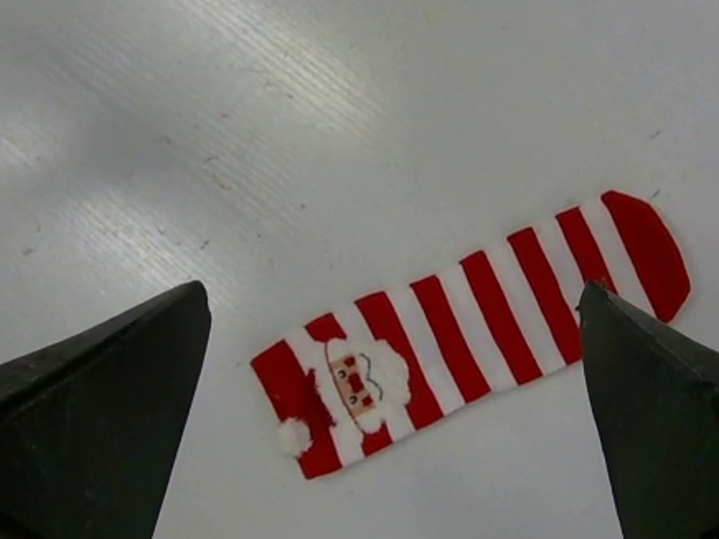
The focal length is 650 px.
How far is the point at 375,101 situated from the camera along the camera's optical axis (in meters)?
0.388

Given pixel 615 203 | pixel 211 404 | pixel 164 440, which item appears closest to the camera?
pixel 164 440

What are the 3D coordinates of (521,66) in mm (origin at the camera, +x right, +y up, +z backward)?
(98, 123, -378)

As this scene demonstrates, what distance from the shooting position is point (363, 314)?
38.5 cm

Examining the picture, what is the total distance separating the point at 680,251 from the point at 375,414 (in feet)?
0.659

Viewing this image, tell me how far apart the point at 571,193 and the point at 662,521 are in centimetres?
30.3

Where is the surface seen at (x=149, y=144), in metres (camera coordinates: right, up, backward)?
(-0.128, 0.077, -0.404)

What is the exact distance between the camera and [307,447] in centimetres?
37.9

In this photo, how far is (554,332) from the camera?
1.220 feet

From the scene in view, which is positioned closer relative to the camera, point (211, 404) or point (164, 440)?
point (164, 440)

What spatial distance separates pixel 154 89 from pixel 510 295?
0.250 meters

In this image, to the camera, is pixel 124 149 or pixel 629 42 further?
pixel 124 149

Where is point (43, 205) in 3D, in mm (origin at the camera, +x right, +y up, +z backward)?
(-194, 40, -412)

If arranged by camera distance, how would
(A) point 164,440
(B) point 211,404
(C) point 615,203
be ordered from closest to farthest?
1. (A) point 164,440
2. (C) point 615,203
3. (B) point 211,404

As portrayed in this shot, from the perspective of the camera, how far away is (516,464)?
1.269 ft

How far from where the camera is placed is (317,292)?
39.8 cm

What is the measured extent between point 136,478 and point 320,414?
273 millimetres

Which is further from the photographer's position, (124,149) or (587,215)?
(124,149)

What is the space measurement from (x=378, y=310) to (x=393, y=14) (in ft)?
0.591

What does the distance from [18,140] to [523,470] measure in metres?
0.367

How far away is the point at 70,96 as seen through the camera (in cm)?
40.7

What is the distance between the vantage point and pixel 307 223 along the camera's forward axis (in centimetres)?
39.6

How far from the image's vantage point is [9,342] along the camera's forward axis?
1.368ft
